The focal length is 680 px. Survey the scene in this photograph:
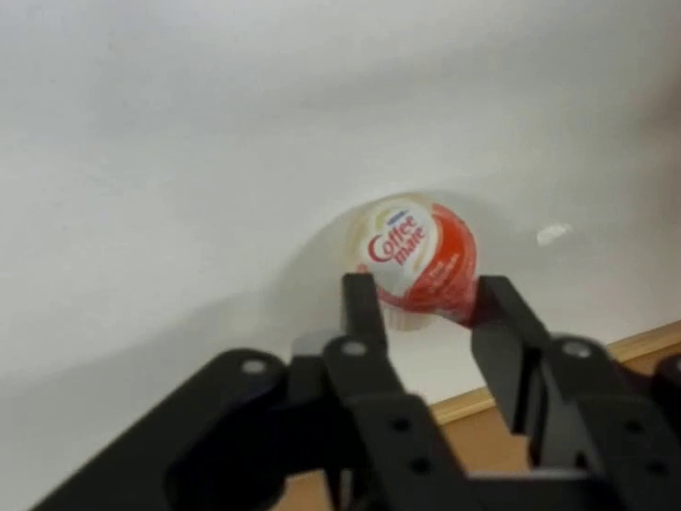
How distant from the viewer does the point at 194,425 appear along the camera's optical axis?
0.103m

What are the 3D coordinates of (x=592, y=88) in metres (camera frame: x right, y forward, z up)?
(0.072, 0.203, 0.048)

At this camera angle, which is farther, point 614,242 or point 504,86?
point 614,242

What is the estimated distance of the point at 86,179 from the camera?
164 millimetres

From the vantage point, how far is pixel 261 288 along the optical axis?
20.5 centimetres

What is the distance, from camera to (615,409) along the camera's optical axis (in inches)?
4.13

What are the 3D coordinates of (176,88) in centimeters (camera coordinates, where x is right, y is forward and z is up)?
(-3.9, 15.9, 3.9)

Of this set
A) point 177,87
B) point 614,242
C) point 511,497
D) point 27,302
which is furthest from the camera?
point 614,242

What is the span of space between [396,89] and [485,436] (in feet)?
0.452

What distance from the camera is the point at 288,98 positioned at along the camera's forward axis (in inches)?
6.72

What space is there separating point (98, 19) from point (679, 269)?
0.751 feet

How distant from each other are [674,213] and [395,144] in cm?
12.0

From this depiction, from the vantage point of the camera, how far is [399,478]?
88mm

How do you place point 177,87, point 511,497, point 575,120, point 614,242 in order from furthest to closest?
point 614,242, point 575,120, point 177,87, point 511,497

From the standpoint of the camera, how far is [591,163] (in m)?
0.221

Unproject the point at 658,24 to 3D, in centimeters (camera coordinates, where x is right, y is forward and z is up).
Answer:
(8.8, 19.7, 6.5)

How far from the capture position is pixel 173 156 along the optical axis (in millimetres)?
169

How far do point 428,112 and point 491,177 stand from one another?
0.112 ft

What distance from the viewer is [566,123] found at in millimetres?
207

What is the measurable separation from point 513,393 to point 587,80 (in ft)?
0.335

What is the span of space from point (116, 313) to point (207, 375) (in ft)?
0.277

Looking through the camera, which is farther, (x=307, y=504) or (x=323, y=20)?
(x=307, y=504)

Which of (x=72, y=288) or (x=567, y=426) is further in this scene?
(x=72, y=288)
